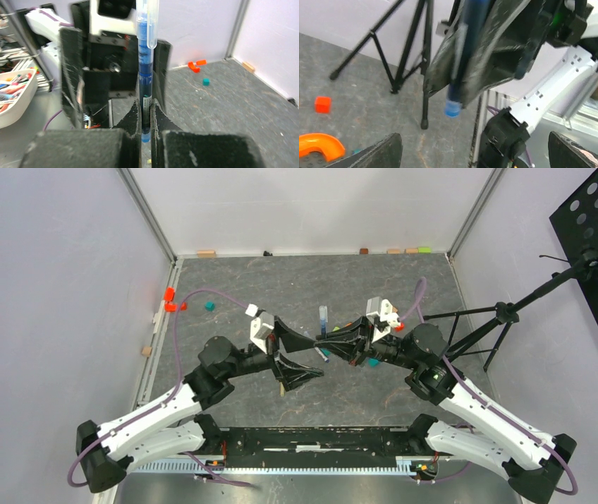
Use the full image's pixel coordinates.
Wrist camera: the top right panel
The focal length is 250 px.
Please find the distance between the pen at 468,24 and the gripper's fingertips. 68 millimetres
